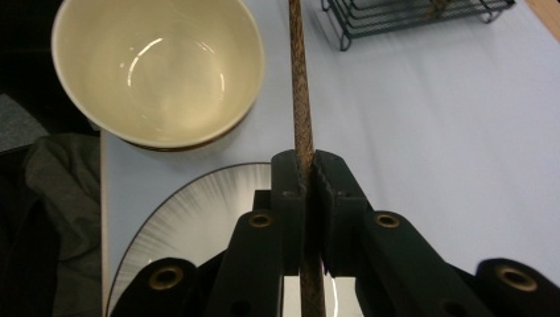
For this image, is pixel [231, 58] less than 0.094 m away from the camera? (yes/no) No.
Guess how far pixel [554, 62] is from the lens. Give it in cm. 32.2 cm.
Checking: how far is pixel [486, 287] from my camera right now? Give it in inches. 2.2 in.
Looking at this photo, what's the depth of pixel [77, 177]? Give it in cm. 31.6 cm.
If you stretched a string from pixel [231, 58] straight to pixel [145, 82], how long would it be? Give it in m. 0.069 m.
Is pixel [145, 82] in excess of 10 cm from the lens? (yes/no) Yes.
